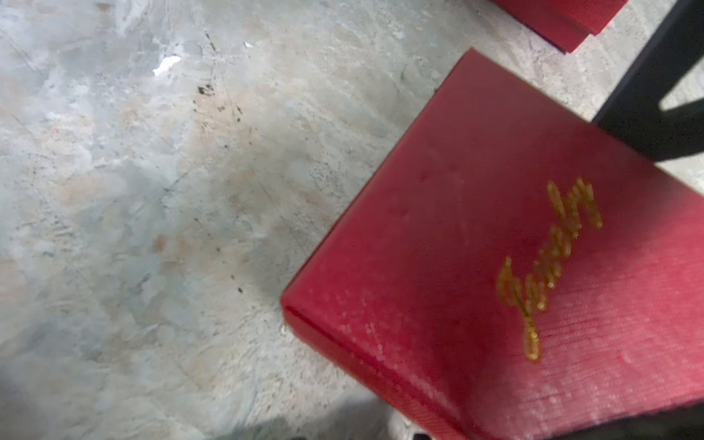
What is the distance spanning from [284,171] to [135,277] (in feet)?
0.184

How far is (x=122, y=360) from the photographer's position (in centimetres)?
9.8

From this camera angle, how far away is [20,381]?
91 mm

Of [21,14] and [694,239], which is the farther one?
[21,14]

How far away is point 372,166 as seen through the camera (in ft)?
0.464

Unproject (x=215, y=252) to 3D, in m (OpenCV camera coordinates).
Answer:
(-0.043, 0.010, 0.115)

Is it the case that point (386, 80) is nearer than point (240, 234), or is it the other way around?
point (240, 234)

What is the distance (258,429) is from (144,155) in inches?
3.49

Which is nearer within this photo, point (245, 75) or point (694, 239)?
point (694, 239)

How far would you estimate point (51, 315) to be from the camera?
9.9 centimetres

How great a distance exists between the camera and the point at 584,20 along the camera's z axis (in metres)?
0.179

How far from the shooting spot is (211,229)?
4.63 inches

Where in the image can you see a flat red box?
(491,246)

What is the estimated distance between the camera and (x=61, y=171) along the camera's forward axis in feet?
0.376

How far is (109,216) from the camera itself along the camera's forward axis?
0.369 ft

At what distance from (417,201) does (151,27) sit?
0.124 meters

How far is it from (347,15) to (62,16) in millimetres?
109

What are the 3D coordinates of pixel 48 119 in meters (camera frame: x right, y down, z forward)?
(-0.097, -0.030, 0.120)
